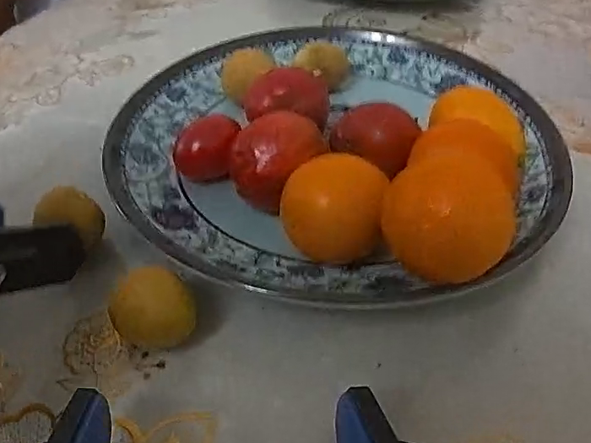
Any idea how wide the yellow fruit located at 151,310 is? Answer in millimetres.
I'd put it at 24 mm.
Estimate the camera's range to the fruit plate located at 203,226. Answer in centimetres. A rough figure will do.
I'd say 17 cm.
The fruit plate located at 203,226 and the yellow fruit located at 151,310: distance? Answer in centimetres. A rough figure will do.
Straight line: 4 cm.
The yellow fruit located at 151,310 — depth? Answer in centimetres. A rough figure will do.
Roughly 14 cm from the viewpoint.
